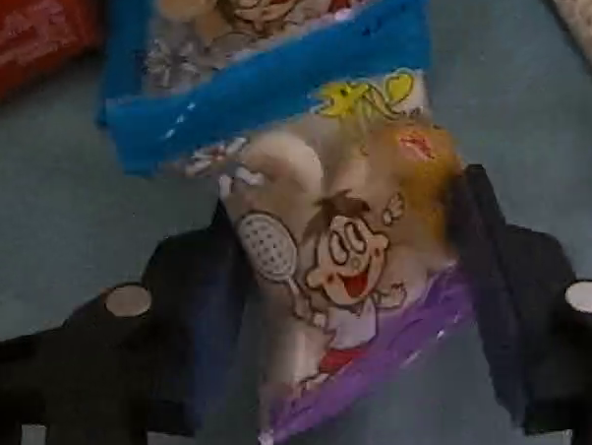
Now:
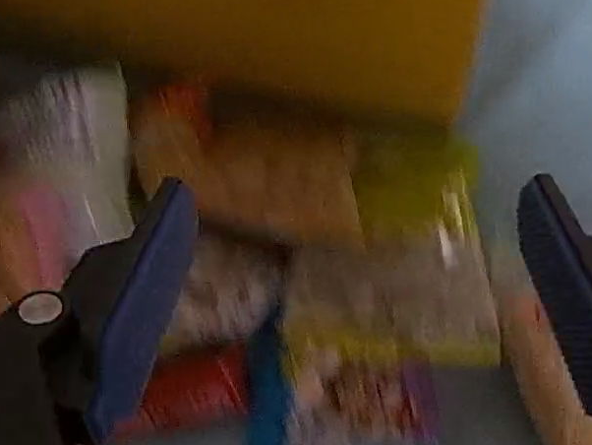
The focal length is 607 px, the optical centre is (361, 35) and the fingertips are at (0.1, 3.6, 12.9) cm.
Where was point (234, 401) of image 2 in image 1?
[76, 29]
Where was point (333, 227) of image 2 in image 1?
out of view
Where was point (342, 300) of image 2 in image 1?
out of view
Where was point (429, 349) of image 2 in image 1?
out of view
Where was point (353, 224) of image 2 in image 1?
out of view
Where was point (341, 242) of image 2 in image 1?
out of view
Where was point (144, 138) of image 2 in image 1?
out of view
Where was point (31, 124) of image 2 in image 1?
out of view
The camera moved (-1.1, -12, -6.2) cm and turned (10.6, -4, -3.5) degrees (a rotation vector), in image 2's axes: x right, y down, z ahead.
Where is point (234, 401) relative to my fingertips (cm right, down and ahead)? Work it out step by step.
Match in image 1: (76, 29)
Lens distortion: too large to triangulate
Depth by eye ≈ 19.5 cm
Right of the camera ≈ -4.8 cm
Down from the camera ≈ 13.8 cm
Offset = (right, down, depth) − fingertips = (-4.8, 13.8, 19.5) − (0.1, 3.6, 12.9) = (-4.9, 10.2, 6.6) cm
Is that point where the fingertips would close? no
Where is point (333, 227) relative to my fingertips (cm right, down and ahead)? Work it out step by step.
Match in image 1: out of view, so can't triangulate
Depth by eye ≈ 21.0 cm
Right of the camera ≈ -1.0 cm
Down from the camera ≈ 6.9 cm
Offset = (right, down, depth) − fingertips = (-1.0, 6.9, 21.0) − (0.1, 3.6, 12.9) = (-1.1, 3.3, 8.1) cm
Is that point where the fingertips would close? no
